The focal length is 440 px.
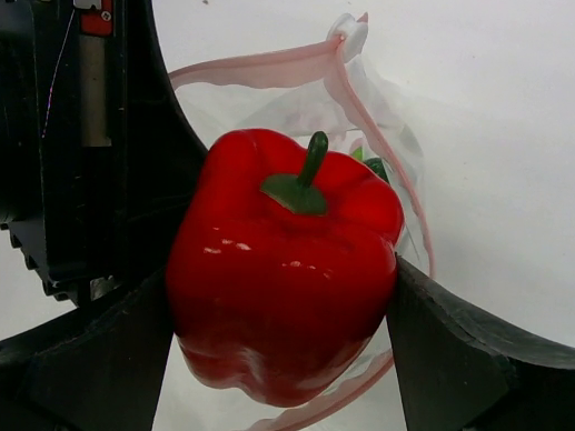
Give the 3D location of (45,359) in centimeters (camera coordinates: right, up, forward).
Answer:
(-3.9, -2.3, 7.1)

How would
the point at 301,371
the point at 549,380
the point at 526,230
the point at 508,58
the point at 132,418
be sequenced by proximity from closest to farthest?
1. the point at 549,380
2. the point at 132,418
3. the point at 301,371
4. the point at 526,230
5. the point at 508,58

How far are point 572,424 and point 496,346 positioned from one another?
0.02 meters

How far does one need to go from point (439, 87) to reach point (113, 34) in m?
0.34

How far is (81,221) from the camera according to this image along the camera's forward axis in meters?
0.12

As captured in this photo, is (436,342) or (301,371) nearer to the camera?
(436,342)

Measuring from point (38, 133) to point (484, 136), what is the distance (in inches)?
13.50

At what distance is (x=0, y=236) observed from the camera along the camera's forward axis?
1.866 feet

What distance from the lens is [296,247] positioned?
11.4 cm

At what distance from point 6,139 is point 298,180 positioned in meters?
0.08

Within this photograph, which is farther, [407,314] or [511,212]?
[511,212]

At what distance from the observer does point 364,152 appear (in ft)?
1.24

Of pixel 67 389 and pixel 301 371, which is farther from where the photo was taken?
pixel 301 371

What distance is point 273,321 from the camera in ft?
0.39

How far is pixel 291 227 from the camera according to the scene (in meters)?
0.12

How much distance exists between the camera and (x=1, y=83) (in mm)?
111

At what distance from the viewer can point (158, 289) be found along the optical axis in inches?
4.92

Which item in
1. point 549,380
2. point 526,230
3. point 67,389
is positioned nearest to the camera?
point 549,380

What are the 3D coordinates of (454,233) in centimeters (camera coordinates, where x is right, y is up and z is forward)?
(13.2, -1.4, 34.4)

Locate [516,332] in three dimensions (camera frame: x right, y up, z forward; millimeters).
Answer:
(44, -23, 84)

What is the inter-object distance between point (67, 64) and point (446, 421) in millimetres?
119

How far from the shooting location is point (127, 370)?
0.10 meters

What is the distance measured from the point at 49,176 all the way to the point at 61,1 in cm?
4.2
